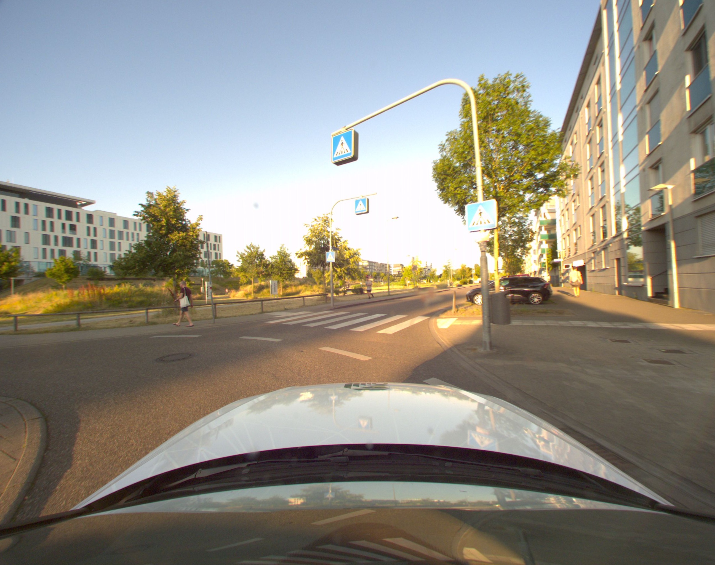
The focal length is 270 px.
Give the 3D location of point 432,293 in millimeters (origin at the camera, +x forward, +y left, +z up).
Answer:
(30680, -8060, -1409)

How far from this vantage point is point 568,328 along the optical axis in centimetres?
719

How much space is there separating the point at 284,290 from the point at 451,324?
38.6 m

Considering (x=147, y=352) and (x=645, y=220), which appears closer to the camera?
(x=147, y=352)

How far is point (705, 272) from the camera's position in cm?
858

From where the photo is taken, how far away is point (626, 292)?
14902 mm

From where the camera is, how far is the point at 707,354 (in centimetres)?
451

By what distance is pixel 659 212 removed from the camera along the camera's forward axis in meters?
11.1

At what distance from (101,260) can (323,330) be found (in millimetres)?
100410

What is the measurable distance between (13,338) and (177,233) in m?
6.66

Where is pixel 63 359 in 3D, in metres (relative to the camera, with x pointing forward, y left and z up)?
(6.10, 6.83, -1.76)

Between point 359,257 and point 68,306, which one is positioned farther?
point 359,257

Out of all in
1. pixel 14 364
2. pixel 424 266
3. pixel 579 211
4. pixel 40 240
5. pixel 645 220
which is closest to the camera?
pixel 14 364

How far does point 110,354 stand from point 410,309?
11.7 m

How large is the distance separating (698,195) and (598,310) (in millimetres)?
4555

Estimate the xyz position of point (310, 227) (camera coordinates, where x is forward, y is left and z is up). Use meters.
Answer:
(20.31, 3.97, 3.99)

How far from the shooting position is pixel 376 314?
40.7ft

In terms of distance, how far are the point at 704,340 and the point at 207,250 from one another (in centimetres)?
1441

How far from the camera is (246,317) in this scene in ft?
41.4

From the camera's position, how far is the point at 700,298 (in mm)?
8876

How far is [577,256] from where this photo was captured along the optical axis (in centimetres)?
2627

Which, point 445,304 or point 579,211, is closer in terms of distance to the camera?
point 445,304

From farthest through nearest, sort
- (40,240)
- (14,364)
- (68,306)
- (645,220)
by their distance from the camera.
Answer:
(40,240)
(68,306)
(645,220)
(14,364)
